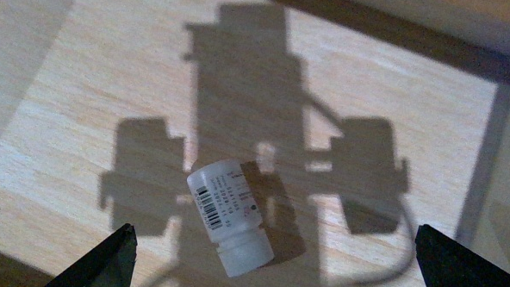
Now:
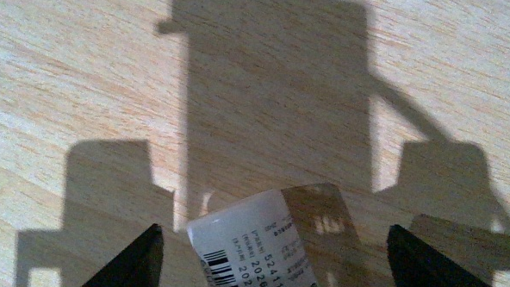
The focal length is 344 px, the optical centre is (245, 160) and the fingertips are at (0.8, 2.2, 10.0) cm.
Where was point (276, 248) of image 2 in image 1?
[233, 184]
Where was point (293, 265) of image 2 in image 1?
[242, 193]
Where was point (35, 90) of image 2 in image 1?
[96, 111]
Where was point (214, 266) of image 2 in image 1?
[201, 195]
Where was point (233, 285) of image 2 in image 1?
[211, 203]
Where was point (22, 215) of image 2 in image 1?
[89, 182]
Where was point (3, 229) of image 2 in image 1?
[78, 191]
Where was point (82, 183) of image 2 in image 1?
[124, 163]
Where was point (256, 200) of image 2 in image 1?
[223, 161]
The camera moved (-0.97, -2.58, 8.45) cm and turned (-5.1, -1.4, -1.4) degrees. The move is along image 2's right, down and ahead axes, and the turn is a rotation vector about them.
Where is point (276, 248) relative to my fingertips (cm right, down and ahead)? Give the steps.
Same point in image 1: (233, 184)
Lens distortion: small
With the camera's turn undone = (233, 184) rotated by (5.1, 1.4, 1.4) degrees = (241, 153)
Parallax in y = 153 − 248 = -95 px
Pixels from centre = 153 − 160 = -7 px
Depth = (focal length × move down − pixels from centre × move ahead) ÷ parallax = (344 × (-2.58) − (-7) × 8.45) ÷ (-95) = (-887.52 − (-59.15)) ÷ (-95) = -828.37 ÷ (-95) = 8.7 cm
Right of the camera = (x − centre x) × depth ÷ focal length = (276 − 245) × 8.7 ÷ 344 = 0.8 cm
Down from the camera = (y − centre y) × depth ÷ focal length = (248 − 160) × 8.7 ÷ 344 = 2.2 cm
From the fingertips = (right, down, depth) − fingertips = (0.8, 2.2, 8.7) − (0.8, 2.2, 10.0) = (0.0, 0.0, -1.3) cm
Between the fingers? yes
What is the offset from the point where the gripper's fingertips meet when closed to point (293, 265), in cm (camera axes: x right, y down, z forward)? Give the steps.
Same point in image 1: (242, 193)
Lens distortion: small
With the camera's turn undone = (242, 193) rotated by (5.1, 1.4, 1.4) degrees = (250, 162)
Parallax in y = 162 − 265 = -103 px
Pixels from centre = 162 − 160 = 2 px
Depth = (focal length × move down − pixels from centre × move ahead) ÷ parallax = (344 × (-2.58) − 2 × 8.45) ÷ (-103) = (-887.52 − 16.9) ÷ (-103) = -904.42 ÷ (-103) = 8.8 cm
Right of the camera = (x − centre x) × depth ÷ focal length = (293 − 245) × 8.8 ÷ 344 = 1.2 cm
Down from the camera = (y − centre y) × depth ÷ focal length = (265 − 160) × 8.8 ÷ 344 = 2.7 cm
From the fingertips = (right, down, depth) − fingertips = (1.2, 2.7, 8.8) − (0.8, 2.2, 10.0) = (0.4, 0.5, -1.2) cm
Between the fingers? yes
